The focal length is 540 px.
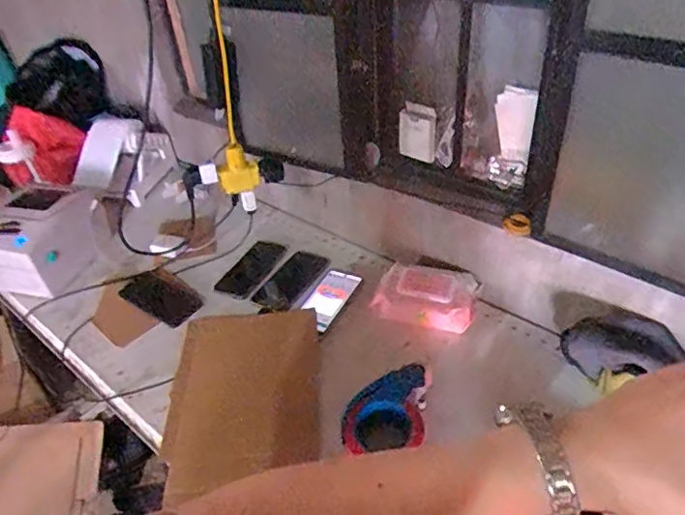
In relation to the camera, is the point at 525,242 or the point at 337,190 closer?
the point at 525,242

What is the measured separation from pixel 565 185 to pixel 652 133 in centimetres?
11.8

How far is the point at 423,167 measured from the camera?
1.03 meters

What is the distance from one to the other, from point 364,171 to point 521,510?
33.38 inches

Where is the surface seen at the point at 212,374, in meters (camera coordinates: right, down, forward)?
(-0.218, 0.195, 0.901)

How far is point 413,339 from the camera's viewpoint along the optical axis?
91.6 cm

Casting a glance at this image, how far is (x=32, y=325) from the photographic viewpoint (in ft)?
3.47

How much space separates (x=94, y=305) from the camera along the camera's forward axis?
1.09 metres

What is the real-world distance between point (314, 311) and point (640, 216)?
539mm

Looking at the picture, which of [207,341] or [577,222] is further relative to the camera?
[207,341]

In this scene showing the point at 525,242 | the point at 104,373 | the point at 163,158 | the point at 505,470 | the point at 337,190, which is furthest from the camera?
the point at 163,158

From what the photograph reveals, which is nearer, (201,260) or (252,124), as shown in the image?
(252,124)

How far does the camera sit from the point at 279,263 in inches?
45.00

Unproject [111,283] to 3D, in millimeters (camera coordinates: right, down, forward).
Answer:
(-471, 52, 1097)

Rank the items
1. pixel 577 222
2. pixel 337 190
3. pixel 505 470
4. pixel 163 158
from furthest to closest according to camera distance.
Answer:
pixel 163 158
pixel 337 190
pixel 577 222
pixel 505 470

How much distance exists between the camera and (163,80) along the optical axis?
1.52m

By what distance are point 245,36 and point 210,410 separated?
0.62m

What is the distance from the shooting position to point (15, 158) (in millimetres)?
1337

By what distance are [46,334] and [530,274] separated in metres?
0.91

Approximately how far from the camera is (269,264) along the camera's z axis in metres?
1.15

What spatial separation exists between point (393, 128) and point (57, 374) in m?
1.39

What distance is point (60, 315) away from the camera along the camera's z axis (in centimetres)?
109.4

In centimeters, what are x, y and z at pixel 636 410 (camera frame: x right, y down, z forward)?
(14.0, 7.3, 25.6)
